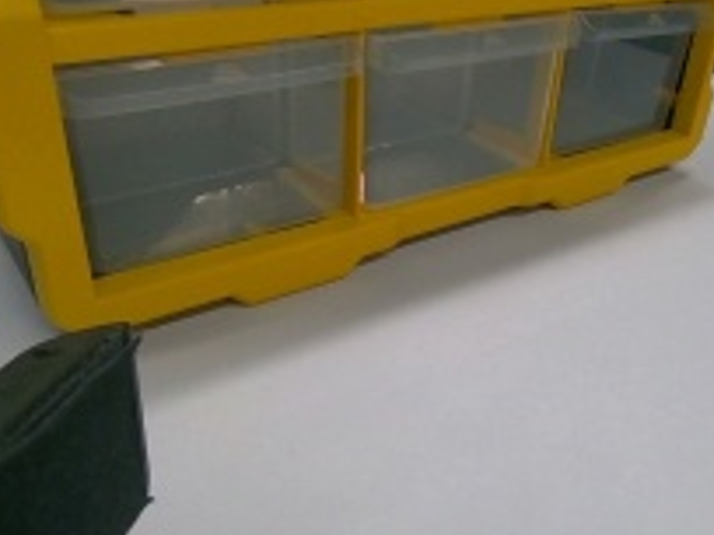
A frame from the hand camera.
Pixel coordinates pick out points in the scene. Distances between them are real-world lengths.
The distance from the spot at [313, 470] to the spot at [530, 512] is 7.2cm.
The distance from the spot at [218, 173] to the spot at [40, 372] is 23.5cm.
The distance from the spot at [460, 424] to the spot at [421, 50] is 15.7cm.
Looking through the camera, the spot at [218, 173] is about 30.9cm away.
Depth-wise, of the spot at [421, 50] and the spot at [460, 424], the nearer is the spot at [460, 424].
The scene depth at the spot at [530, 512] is 23.6cm.
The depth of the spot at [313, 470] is 25.1cm.
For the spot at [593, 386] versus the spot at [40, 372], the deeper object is the spot at [593, 386].
